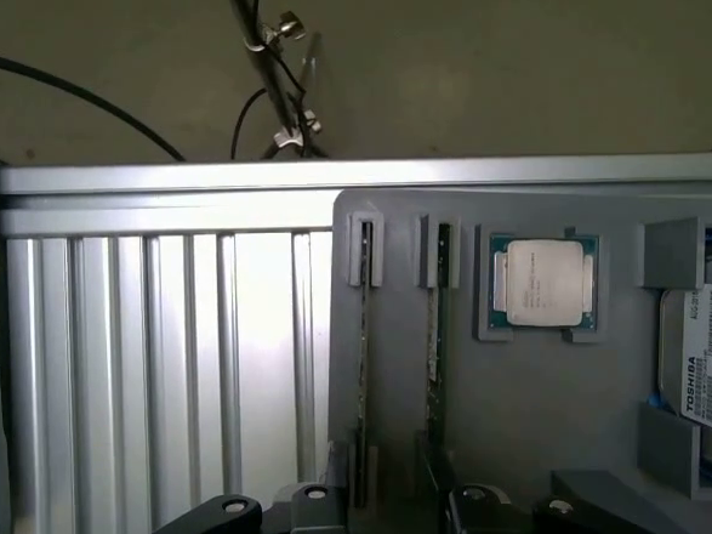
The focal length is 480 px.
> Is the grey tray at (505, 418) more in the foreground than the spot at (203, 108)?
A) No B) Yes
B)
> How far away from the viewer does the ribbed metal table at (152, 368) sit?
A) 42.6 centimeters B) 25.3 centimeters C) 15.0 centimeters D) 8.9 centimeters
B)
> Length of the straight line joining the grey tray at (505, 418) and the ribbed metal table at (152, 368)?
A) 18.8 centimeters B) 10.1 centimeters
A)
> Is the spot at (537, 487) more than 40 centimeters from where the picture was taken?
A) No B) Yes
A)
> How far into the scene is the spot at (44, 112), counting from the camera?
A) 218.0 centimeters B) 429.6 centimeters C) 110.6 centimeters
C)
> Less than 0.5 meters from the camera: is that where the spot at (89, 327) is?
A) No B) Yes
B)
